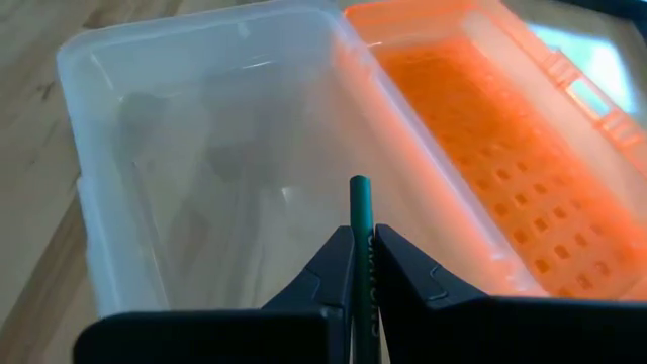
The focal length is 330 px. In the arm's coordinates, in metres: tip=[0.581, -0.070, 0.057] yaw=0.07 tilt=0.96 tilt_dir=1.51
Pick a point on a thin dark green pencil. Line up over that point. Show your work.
Thin dark green pencil: at (360, 218)
Going straight down, the gripper lands at: (362, 238)
Error right in the image ≈ -0.004 m
Error up in the image ≈ 0.001 m
Image right, in the arm's axes = (cos(yaw), sin(yaw)) = (cos(0.07), sin(0.07)) = (0.998, 0.070)
Image up, in the arm's axes = (-sin(yaw), cos(yaw)) = (-0.070, 0.998)
Move = error right × image right + error up × image up = -0.004 × (0.998, 0.070) + 0.001 × (-0.070, 0.998) = (-0.004, 0.001) m
Target = tip + move = (0.581, -0.070) + (-0.004, 0.001) = (0.577, -0.069) m
Length of the move = √((-0.004)² + 0.001²) = 0.004 m
Lined up before the move (within 0.02 m)? 0.004 < 0.02, so yes
